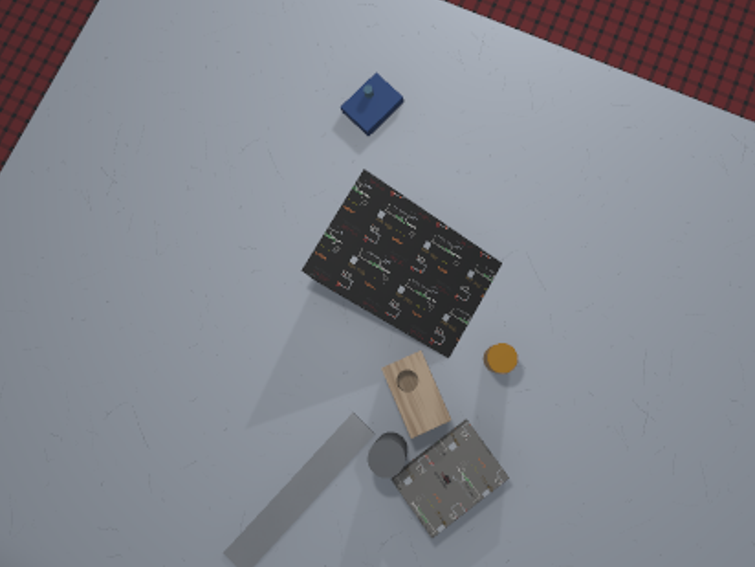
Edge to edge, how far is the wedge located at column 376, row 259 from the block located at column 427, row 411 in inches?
0.3
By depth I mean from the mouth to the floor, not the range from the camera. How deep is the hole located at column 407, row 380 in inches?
0.9
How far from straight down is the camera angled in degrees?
9
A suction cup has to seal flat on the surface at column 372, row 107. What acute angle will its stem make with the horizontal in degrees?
88
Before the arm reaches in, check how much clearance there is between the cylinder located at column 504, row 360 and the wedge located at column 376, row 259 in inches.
1.3
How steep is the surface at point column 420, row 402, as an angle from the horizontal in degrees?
0
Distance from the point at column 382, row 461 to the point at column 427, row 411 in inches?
2.7
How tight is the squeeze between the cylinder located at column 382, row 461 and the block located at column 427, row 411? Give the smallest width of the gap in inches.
0.4
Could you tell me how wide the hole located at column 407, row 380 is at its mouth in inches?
0.9
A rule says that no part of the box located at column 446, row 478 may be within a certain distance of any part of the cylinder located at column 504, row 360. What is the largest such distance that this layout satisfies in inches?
2.3
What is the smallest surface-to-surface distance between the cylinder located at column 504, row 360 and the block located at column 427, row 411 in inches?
2.3
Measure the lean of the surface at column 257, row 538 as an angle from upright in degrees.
90
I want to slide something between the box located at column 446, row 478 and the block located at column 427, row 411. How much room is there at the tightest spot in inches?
0.5
